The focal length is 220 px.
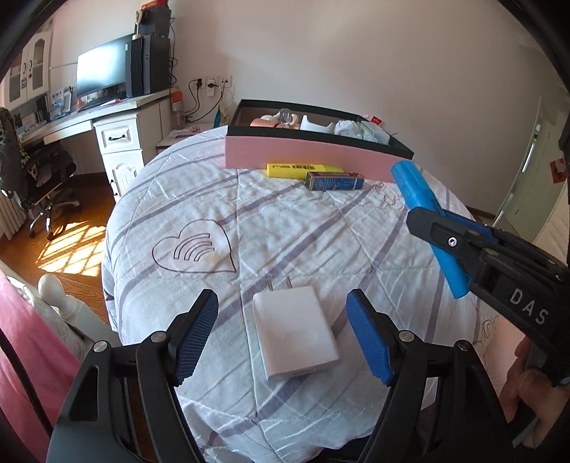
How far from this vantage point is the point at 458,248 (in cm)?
8.8

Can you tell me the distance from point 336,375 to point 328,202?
0.594 feet

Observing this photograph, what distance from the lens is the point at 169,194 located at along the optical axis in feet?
0.703

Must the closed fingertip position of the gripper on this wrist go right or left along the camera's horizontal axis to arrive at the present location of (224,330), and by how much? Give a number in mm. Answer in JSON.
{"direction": "left", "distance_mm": 34}

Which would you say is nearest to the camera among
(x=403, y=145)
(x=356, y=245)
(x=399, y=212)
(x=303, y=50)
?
(x=356, y=245)

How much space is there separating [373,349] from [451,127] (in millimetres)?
2167

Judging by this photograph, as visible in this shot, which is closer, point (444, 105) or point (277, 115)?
point (277, 115)

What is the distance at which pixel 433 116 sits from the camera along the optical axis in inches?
50.40

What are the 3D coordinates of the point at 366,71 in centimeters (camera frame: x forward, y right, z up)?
(110.0, 58.5, 110.8)

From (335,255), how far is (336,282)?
2.9cm

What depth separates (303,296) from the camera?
4.85 inches

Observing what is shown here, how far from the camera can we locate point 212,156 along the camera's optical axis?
0.966 ft

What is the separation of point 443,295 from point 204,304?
7.64 inches

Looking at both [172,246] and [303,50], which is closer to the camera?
[172,246]

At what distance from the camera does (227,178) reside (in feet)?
0.825

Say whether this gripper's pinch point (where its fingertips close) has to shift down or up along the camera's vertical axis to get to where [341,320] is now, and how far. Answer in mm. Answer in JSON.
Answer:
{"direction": "down", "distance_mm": 22}

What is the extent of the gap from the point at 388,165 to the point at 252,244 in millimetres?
248

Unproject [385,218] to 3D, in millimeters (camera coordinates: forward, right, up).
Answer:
(234, 122, 19)

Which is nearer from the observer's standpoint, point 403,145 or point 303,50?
point 403,145

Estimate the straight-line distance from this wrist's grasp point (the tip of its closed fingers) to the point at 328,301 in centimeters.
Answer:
3.7

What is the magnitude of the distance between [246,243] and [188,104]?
1.458m

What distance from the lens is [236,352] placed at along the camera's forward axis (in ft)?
0.366

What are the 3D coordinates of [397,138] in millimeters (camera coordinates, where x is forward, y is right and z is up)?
(1434, 924, 762)

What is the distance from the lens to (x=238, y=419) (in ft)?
0.274

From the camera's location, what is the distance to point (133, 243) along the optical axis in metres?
0.159

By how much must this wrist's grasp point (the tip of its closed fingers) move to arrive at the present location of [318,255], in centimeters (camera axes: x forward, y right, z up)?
(4.5, 3.1, 1.8)

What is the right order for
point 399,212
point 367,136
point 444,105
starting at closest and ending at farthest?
point 399,212
point 367,136
point 444,105
